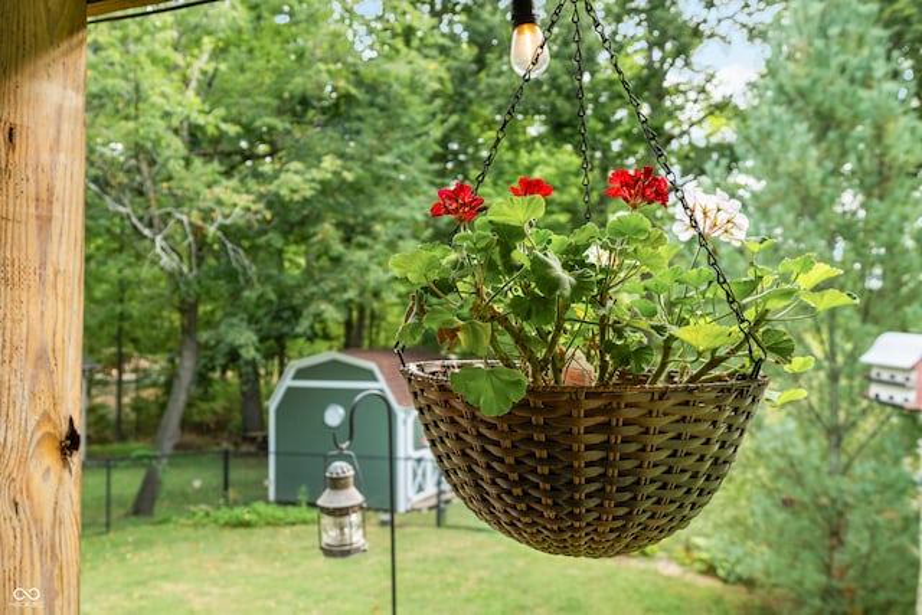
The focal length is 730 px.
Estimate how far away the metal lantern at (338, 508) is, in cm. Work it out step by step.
Endpoints: (338, 460), (344, 557)
Actual span ≈ 28.4 cm
Span in the image = sqrt((344 - 338)^2 + (557 - 460)^2) = 97 px
Depth = focal length * actual span / span in the image = 730 * 28.4 / 97 = 213.7 cm
